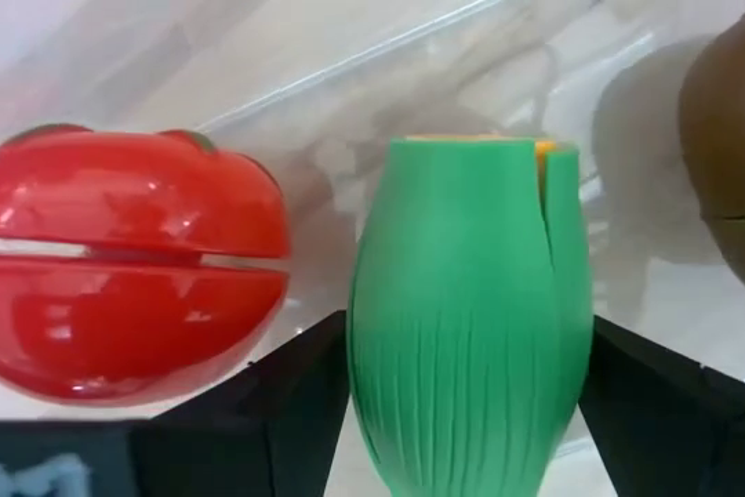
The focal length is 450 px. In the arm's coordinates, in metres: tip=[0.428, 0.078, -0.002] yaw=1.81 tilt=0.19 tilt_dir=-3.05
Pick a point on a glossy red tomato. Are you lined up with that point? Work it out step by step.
Glossy red tomato: at (116, 326)
Spot straight below the gripper: (458, 325)
Gap right in the image ≈ -0.059 m
Gap up in the image ≈ 0.013 m
Image right, in the arm's axes = (cos(yaw), sin(yaw)) = (cos(1.81), sin(1.81)) = (-0.237, 0.972)
Image up, in the arm's axes = (-sin(yaw), cos(yaw)) = (-0.972, -0.237)
Move = gap right × image right + gap up × image up = -0.059 × (-0.237, 0.972) + 0.013 × (-0.972, -0.237) = (0.001, -0.060) m
Target = tip + move = (0.428, 0.078) + (0.001, -0.060) = (0.429, 0.018) m
Length of the move = √(0.001² + (-0.060)²) = 0.060 m
Lined up (within 0.02 m)? 0.060 ≥ 0.02, so no
